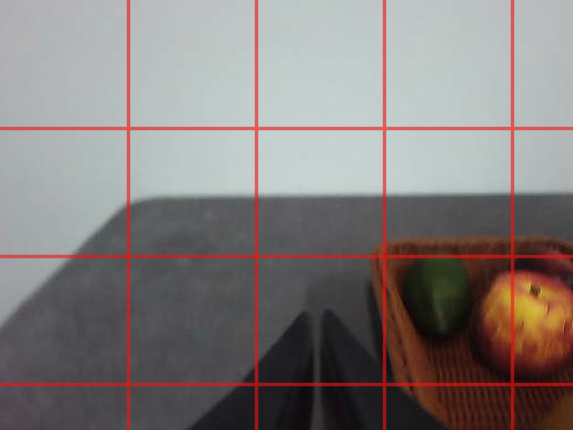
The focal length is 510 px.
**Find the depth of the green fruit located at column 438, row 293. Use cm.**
39.4 cm.

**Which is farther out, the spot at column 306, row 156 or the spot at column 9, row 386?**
The spot at column 306, row 156.

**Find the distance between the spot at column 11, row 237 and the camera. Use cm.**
79.7 cm.

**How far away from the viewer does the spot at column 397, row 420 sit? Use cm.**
7.6 cm.

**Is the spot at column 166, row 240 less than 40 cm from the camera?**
No.

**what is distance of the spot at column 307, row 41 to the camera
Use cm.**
67.1 cm.

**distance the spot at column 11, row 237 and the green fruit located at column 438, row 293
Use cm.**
66.8 cm.

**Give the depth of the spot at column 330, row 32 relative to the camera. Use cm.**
66.5 cm.

